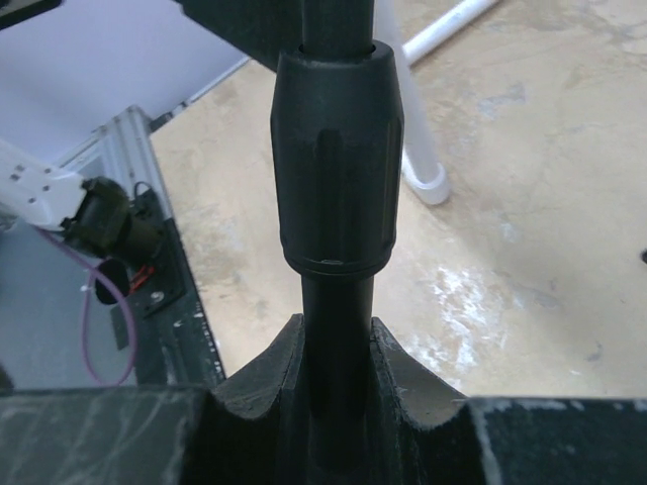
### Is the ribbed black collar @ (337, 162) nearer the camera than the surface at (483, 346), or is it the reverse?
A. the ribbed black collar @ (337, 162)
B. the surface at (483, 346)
A

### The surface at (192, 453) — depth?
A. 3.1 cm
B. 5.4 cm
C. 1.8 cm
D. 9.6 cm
A

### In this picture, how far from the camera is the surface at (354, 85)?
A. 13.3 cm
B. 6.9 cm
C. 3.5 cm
B

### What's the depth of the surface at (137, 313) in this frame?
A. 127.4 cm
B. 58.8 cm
B

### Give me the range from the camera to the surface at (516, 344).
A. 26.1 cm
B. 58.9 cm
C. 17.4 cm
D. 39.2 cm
D

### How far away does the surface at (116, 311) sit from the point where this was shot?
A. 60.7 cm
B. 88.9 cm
A

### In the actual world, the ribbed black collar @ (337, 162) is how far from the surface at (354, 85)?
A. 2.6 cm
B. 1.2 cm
B

